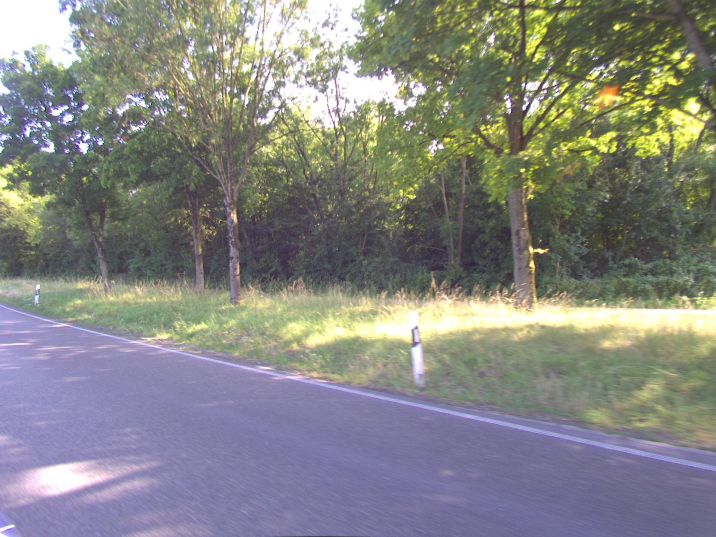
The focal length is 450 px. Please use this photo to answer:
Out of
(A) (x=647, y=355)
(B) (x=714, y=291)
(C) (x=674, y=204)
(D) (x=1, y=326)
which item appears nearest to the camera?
(A) (x=647, y=355)

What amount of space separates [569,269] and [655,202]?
16.7 ft

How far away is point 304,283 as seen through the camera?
26.2 metres

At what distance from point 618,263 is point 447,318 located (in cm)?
1471

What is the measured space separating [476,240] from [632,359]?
18046mm

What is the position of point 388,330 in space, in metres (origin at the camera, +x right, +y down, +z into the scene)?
(0.67, 1.38, 10.25)

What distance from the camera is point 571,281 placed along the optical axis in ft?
73.1

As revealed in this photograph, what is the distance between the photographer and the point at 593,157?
18.6 m

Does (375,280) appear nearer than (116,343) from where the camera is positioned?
No

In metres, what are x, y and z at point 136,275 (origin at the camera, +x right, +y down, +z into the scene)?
(-18.77, 0.59, 36.49)

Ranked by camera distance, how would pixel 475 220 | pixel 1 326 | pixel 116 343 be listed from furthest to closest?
pixel 475 220 > pixel 1 326 > pixel 116 343

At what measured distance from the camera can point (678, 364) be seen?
261 inches

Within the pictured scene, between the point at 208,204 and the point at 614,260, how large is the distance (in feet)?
79.1

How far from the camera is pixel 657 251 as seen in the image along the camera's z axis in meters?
23.0

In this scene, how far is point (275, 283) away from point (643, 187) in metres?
19.8

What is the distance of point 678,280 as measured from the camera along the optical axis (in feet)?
63.5

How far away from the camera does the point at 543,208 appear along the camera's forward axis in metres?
19.2

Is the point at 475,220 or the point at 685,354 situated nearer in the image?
the point at 685,354

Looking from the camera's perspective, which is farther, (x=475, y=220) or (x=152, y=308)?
(x=475, y=220)

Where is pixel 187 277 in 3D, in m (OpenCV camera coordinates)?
(-12.27, 0.61, 31.29)

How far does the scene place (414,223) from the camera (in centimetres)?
3083

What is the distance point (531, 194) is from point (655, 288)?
8.96m

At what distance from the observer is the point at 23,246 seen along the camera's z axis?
181 feet
